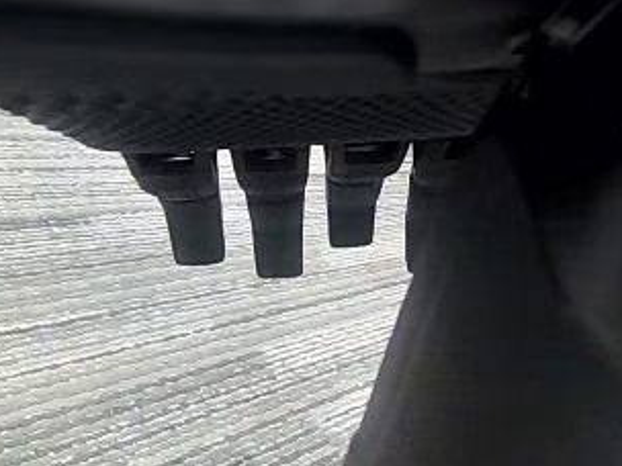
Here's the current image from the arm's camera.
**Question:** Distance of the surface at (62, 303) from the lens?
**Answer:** 27.6 centimetres.

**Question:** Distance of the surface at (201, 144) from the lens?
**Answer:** 8.9 centimetres.

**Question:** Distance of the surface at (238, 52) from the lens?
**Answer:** 6.0 centimetres.

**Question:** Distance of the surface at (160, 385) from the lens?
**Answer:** 26.5 centimetres.

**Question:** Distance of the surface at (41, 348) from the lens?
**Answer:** 25.5 centimetres.

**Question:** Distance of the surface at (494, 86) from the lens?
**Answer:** 6.7 centimetres.

